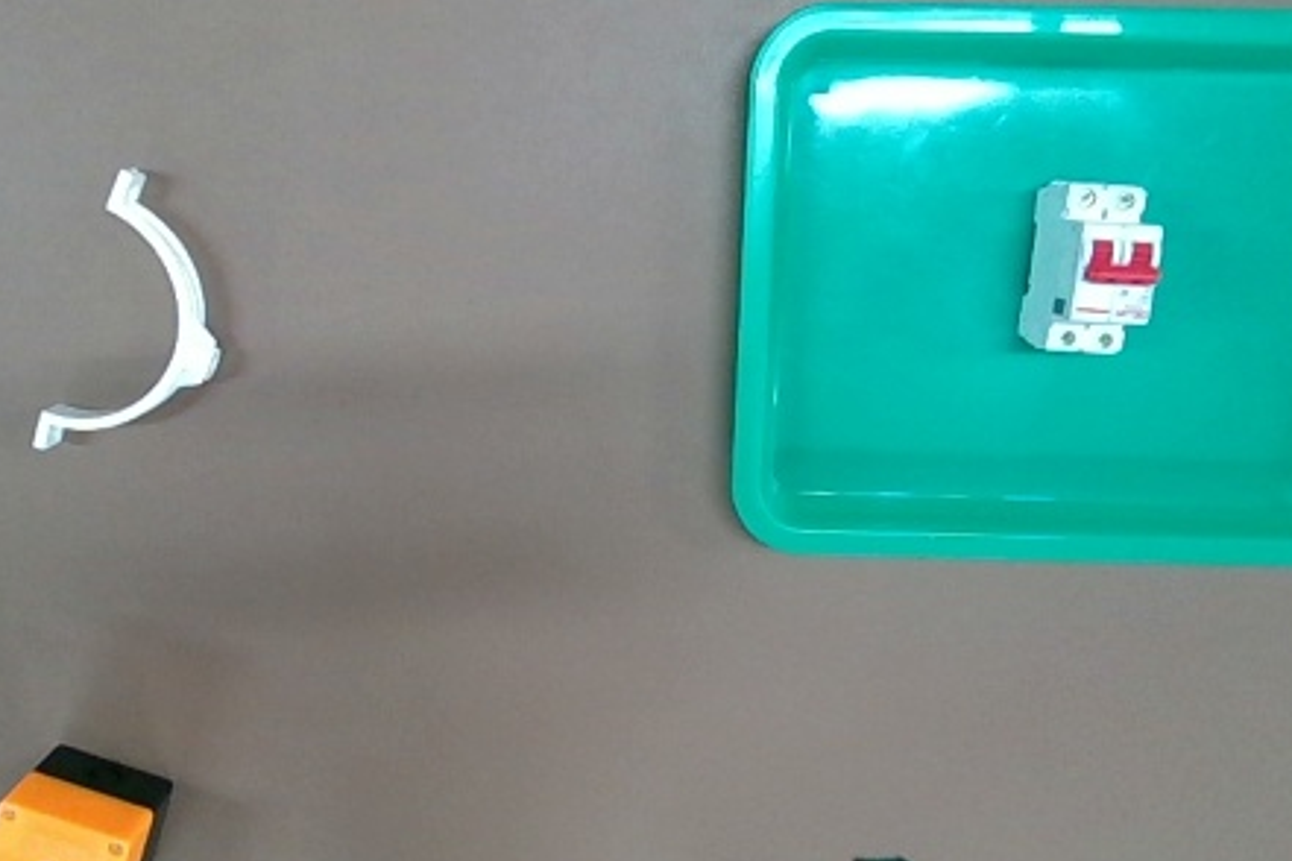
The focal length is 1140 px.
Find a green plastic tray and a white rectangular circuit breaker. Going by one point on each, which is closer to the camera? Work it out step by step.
Green plastic tray: pixel (821, 470), depth ≈ 59.1 cm
White rectangular circuit breaker: pixel (1094, 267), depth ≈ 49.3 cm
Depths: 49.3 < 59.1
Closer to the camera: white rectangular circuit breaker
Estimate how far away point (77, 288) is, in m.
0.58
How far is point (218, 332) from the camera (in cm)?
58.5
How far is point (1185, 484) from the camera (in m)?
0.58
